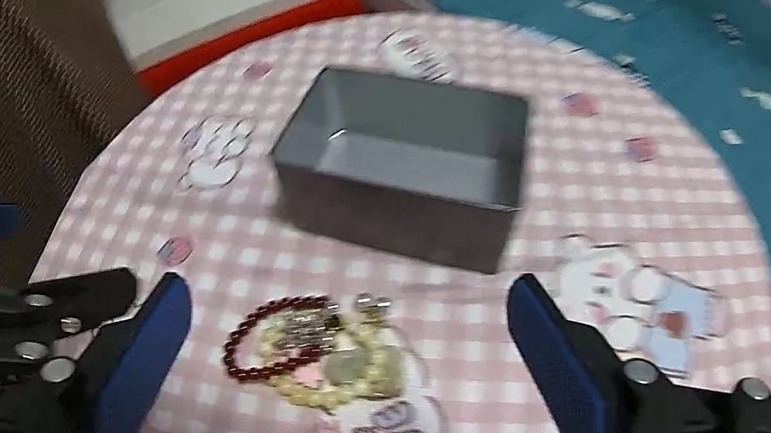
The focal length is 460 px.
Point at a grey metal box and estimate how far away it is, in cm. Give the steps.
Pixel: (383, 161)
Opposite edges: (382, 249), (416, 79)
Span in pixels = sqrt((416 - 382)^2 + (249 - 79)^2) = 173 px
True span: about 11.5 cm
Distance = focal length * true span / span in pixels = 460 * 11.5 / 173 = 30.6 cm
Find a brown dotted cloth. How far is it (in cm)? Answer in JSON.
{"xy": [7, 82], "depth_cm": 50.7}
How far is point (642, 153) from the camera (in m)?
0.310
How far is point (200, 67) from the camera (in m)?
1.129
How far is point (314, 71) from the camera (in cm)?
41.7
